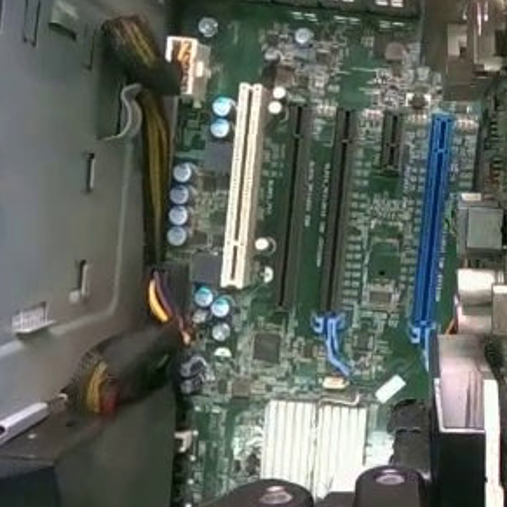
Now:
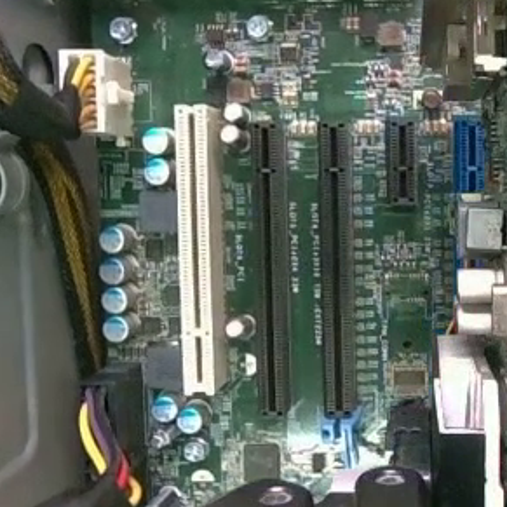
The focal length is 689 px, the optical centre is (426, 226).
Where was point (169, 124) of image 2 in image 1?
[233, 96]
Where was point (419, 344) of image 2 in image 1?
[389, 273]
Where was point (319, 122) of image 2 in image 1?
[338, 107]
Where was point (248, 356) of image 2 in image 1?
[267, 268]
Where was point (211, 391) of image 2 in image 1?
[239, 286]
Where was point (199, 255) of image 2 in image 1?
[244, 189]
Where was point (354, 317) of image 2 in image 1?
[346, 249]
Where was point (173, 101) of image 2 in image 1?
[238, 80]
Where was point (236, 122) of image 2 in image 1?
[280, 100]
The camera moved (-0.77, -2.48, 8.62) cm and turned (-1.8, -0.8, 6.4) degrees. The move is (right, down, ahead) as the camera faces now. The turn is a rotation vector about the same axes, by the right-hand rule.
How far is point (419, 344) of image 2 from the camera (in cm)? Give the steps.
Match in image 1: (389, 273)
Lens distortion: small
Without the rotation = (389, 273) rotated by (1.8, 0.8, -6.4) degrees = (403, 255)
Shift in y = 255 − 344 = -89 px
Pixels from centre = 255 − 226 = 29 px
Depth = (focal length × move down − pixels from centre × move ahead) / shift = (689 × (-2.48) − 29 × 8.62) / (-89) = (-1708.72 − 249.98) / (-89) = -1958.7 / (-89) = 22.0 cm
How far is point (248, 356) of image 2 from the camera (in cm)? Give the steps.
Match in image 1: (267, 268)
Lens distortion: small
Without the rotation = (267, 268) rotated by (1.8, 0.8, -6.4) degrees = (282, 263)
Shift in y = 263 − 356 = -93 px
Pixels from centre = 263 − 226 = 37 px
Depth = (focal length × move down − pixels from centre × move ahead) / shift = (689 × (-2.48) − 37 × 8.62) / (-93) = (-1708.72 − 318.94) / (-93) = -2027.66 / (-93) = 21.8 cm
